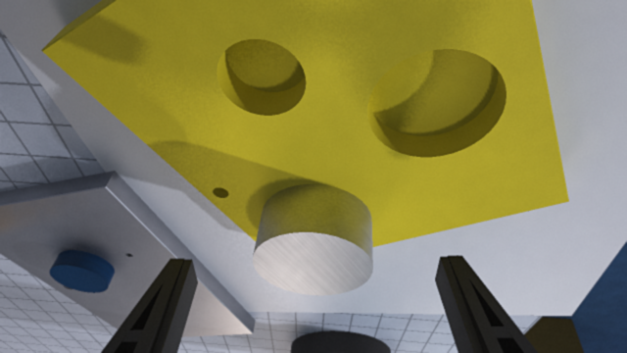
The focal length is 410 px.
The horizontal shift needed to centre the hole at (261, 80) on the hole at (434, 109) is 0.062 meters.
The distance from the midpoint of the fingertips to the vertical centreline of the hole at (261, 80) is 0.042 meters.
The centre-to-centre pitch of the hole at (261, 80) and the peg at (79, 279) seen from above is 0.197 meters.
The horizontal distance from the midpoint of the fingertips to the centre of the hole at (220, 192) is 0.055 meters.
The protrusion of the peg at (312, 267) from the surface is 0.026 meters.
